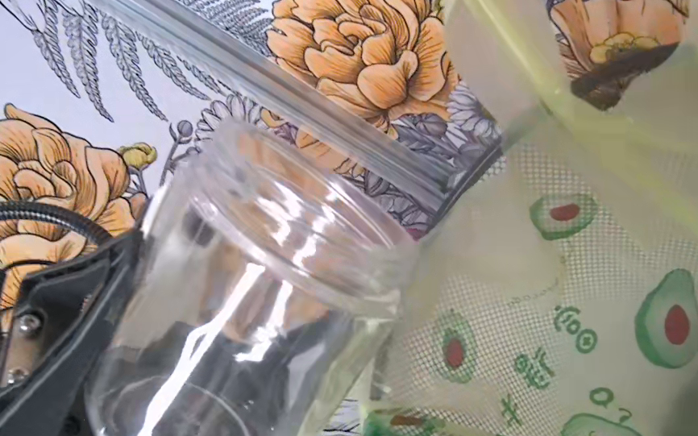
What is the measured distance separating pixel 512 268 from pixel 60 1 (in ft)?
2.02

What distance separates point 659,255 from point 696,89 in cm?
14.1

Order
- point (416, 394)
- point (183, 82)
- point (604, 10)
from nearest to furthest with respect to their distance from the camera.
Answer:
point (416, 394) → point (604, 10) → point (183, 82)

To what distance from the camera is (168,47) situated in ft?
2.40

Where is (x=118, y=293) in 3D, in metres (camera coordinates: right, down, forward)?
(-0.072, 0.022, 0.164)

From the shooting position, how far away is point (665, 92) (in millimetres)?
234

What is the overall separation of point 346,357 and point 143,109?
61.2cm

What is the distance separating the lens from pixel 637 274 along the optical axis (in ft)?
1.14

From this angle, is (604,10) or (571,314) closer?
(571,314)

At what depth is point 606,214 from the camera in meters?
0.32

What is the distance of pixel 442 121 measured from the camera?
77.0 cm

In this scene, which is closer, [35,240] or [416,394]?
[416,394]

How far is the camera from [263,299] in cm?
15.9

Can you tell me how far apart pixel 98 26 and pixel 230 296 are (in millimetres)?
640

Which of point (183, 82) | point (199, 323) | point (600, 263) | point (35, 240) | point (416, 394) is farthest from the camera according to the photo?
point (183, 82)

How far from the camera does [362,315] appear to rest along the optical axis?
16.7 centimetres

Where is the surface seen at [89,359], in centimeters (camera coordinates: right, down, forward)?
(-8.5, 4.4, 17.0)

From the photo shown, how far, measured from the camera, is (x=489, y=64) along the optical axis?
0.27 m

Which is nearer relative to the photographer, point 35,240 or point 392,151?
point 35,240

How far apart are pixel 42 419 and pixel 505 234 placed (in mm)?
252

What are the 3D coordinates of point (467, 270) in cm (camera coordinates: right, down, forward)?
(7.1, 3.1, 33.0)

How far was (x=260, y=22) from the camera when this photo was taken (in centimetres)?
70.8

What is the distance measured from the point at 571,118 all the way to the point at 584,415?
19.8 centimetres
